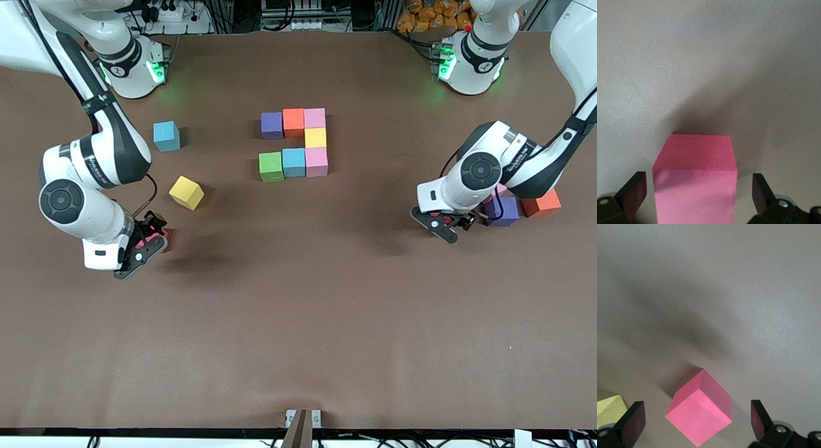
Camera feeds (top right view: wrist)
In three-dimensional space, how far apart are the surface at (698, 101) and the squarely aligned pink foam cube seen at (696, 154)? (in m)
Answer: 0.052 metres
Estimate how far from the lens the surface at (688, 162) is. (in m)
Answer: 0.135 metres
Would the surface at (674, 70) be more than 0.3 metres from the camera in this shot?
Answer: No
